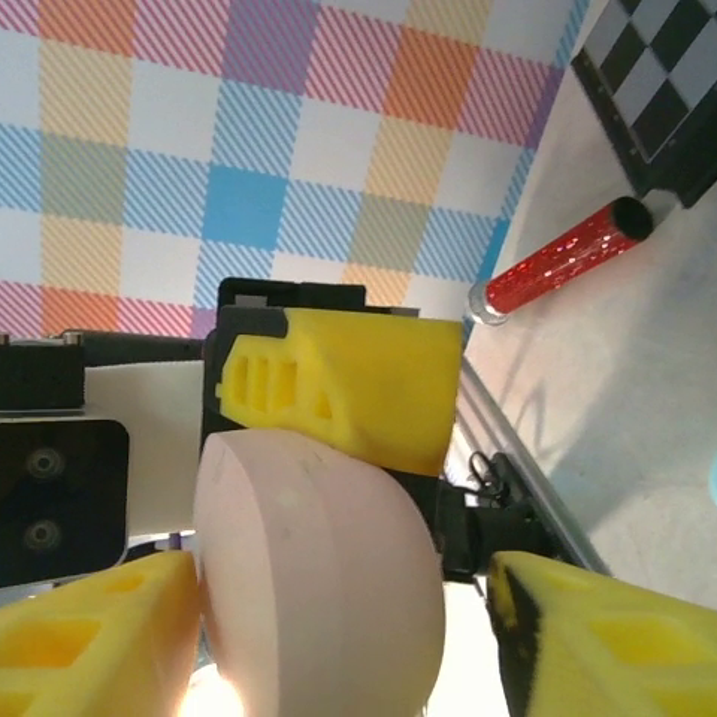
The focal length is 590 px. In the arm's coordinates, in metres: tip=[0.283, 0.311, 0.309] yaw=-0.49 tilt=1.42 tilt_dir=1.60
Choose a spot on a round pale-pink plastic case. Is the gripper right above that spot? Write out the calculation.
Round pale-pink plastic case: at (312, 568)
Going straight down, the gripper lands at: (344, 581)
Error right in the image ~ 0.021 m (as if seen from straight overhead; perspective puts the point's pixel left of the landing spot)
Error up in the image ~ -0.003 m
Image right, in the arm's axes = (cos(yaw), sin(yaw)) = (cos(-0.49), sin(-0.49)) = (0.882, -0.471)
Image up, in the arm's axes = (-sin(yaw), cos(yaw)) = (0.471, 0.882)
Move = error right * image right + error up * image up = 0.021 * (0.882, -0.471) + (-0.003) * (0.471, 0.882) = (0.017, -0.013) m
New position = tip + move = (0.283, 0.311) + (0.017, -0.013) = (0.300, 0.298) m
Length of the move = sqrt(0.017**2 + (-0.013)**2) = 0.021 m
Lined up (within 0.02 m)? 0.021 >= 0.02, so no
